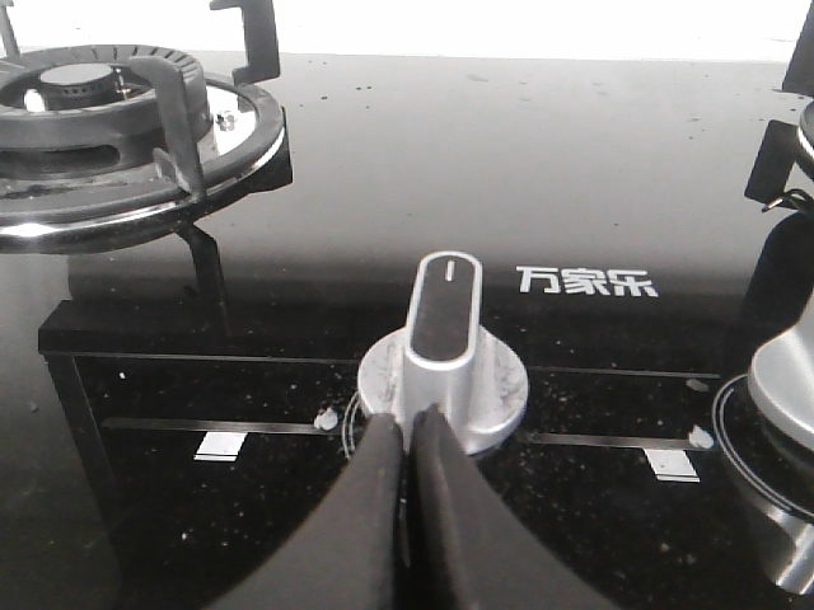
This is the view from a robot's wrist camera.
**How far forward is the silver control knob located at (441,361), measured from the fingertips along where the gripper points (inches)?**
0.6

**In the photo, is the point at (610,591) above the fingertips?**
no

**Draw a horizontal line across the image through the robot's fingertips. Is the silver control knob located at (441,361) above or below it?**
above

